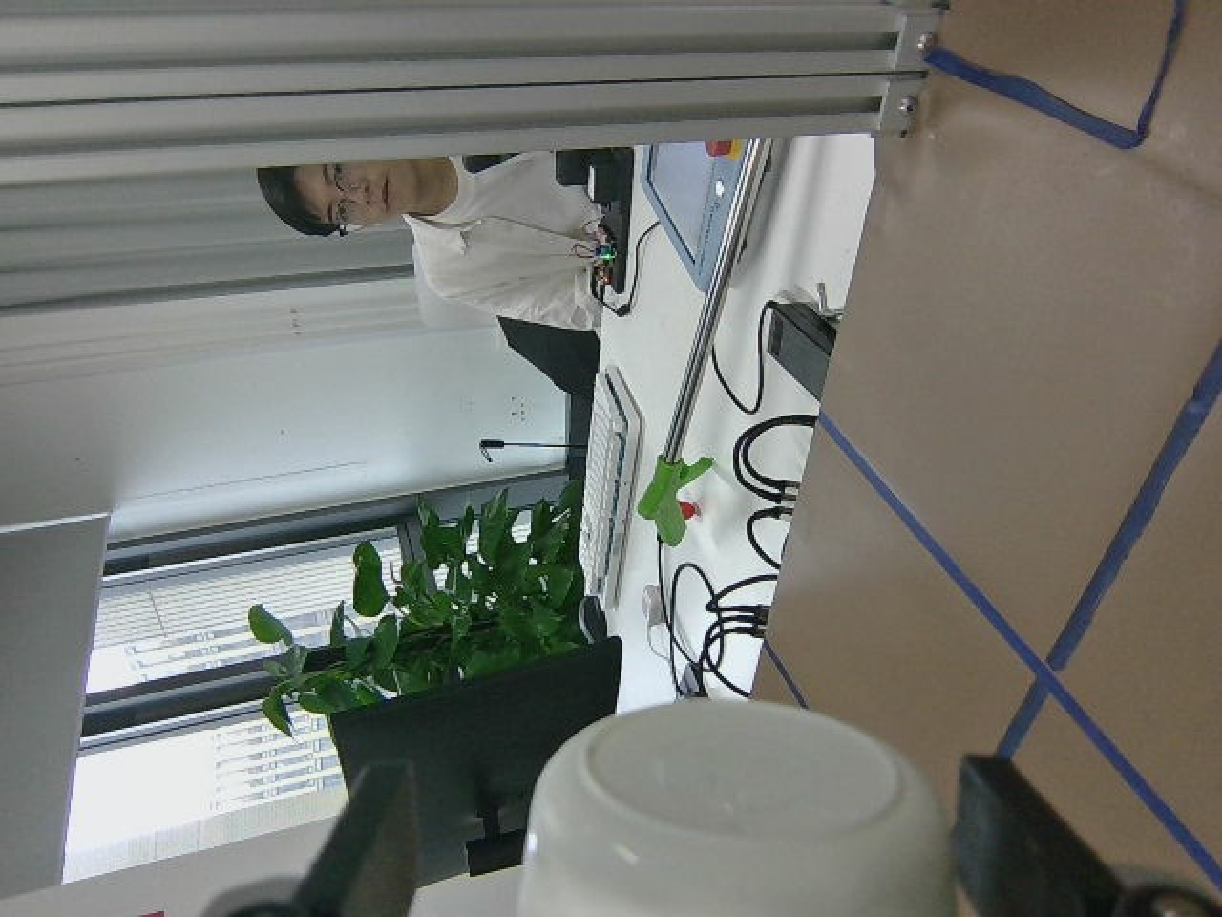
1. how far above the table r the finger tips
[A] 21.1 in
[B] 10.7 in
[B] 10.7 in
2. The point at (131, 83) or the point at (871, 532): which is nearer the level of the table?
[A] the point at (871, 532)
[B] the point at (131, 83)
[A] the point at (871, 532)
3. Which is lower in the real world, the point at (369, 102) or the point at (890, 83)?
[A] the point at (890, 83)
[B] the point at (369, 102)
[A] the point at (890, 83)
